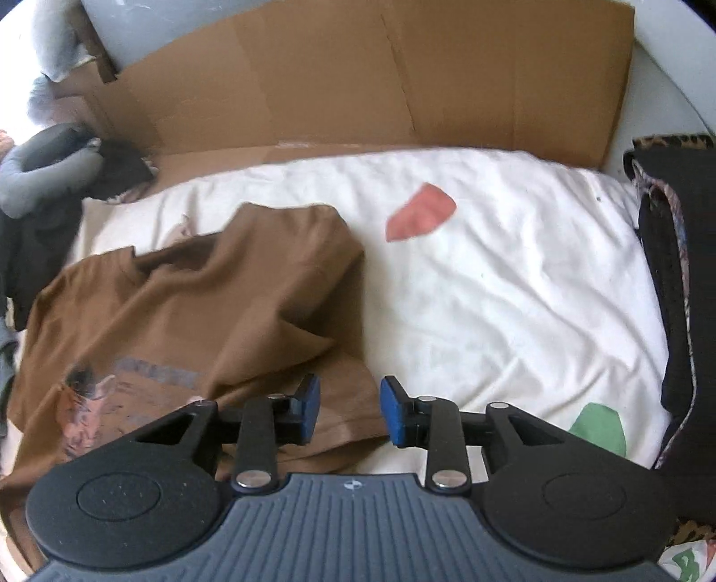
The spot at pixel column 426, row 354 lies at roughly 233 mm from the camera.
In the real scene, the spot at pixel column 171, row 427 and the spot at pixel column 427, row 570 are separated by 69 mm, point to point.
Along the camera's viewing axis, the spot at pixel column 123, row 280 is 317 mm out.
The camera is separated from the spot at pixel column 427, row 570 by 35 mm.
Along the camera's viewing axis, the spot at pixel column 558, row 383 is 196 mm out.
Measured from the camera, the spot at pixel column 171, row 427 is 73 mm away.
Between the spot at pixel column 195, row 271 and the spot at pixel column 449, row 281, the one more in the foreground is the spot at pixel column 449, row 281.
